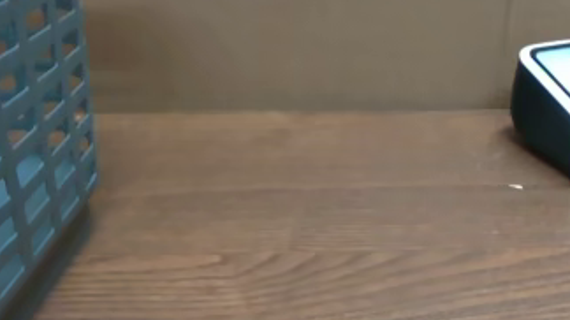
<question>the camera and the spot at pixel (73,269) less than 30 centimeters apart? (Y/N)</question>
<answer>N</answer>
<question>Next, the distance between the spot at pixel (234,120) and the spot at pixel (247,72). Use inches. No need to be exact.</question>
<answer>About 2 inches</answer>
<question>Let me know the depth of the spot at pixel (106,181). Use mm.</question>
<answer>About 515 millimeters</answer>
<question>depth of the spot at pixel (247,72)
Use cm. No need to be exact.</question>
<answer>About 63 centimeters</answer>
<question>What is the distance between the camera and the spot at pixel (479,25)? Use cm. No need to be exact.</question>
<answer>About 57 centimeters</answer>
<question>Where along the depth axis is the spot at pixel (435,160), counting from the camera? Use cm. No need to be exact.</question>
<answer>About 51 centimeters</answer>
